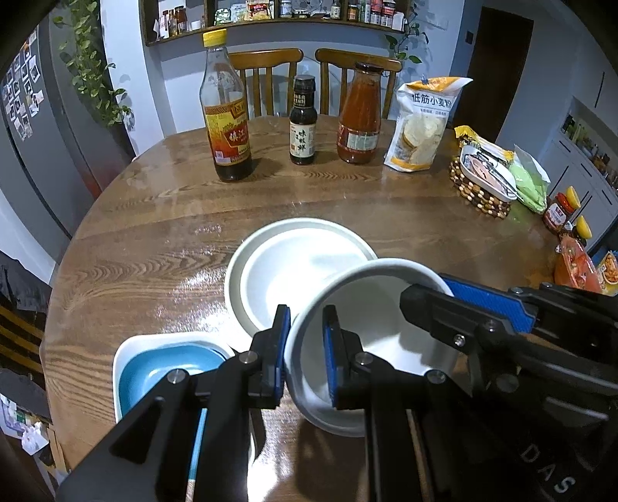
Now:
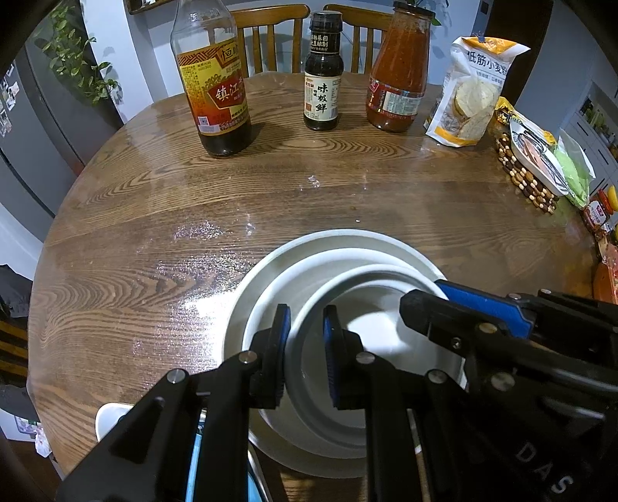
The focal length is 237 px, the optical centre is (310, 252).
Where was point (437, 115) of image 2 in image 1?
[392, 147]
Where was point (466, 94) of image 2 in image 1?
[411, 128]
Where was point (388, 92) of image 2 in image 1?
[350, 133]
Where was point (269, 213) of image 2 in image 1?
[263, 219]
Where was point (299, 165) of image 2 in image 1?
[286, 188]
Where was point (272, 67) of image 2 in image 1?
[269, 107]
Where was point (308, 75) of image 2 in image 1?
[292, 124]
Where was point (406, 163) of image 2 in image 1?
[363, 186]
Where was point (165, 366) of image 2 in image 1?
[182, 315]
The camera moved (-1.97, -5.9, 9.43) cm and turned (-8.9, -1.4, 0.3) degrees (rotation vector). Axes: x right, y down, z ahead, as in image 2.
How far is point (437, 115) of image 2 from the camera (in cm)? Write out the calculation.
Same point in image 1: (392, 147)
Lens distortion: too large to triangulate
Estimated depth ≈ 25.5 cm
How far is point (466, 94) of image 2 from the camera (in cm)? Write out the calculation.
Same point in image 1: (411, 128)
Lens distortion: too large to triangulate
Estimated depth ≈ 20.2 cm
